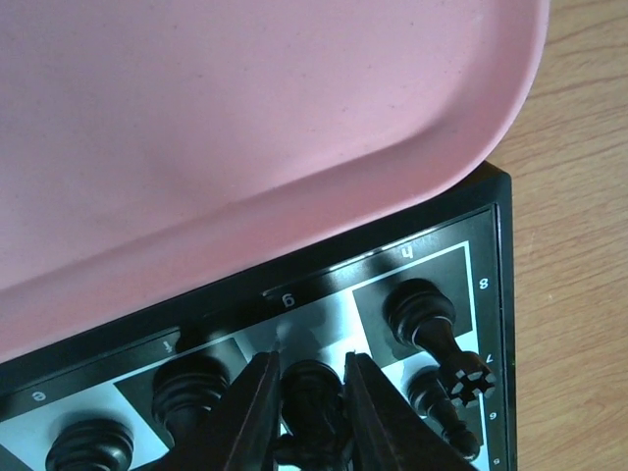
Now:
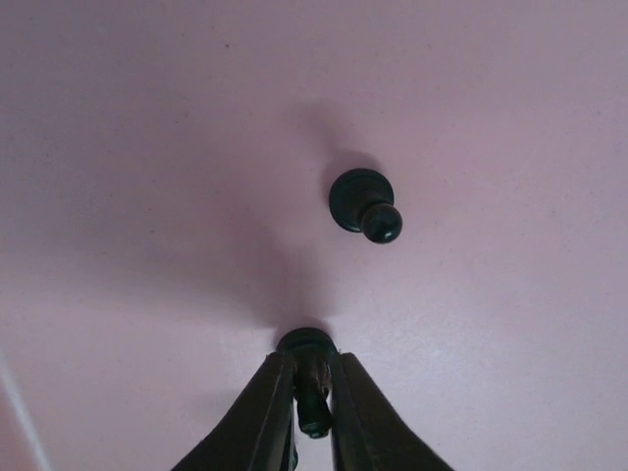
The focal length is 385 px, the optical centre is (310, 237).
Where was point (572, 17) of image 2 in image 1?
out of view
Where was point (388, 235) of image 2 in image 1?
moved
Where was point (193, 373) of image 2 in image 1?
out of view
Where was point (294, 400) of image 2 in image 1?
on the gripper
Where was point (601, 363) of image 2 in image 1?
out of view
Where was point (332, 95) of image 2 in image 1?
out of view
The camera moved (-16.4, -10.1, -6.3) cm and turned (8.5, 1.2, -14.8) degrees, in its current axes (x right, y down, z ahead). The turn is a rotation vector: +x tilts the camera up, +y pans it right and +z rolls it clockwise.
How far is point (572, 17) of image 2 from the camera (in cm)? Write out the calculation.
Same point in image 1: out of view, so can't triangulate
Depth ≈ 8.8 cm
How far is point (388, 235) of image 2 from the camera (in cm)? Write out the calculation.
Same point in image 1: it moved, so can't triangulate
Depth ≈ 7.5 cm
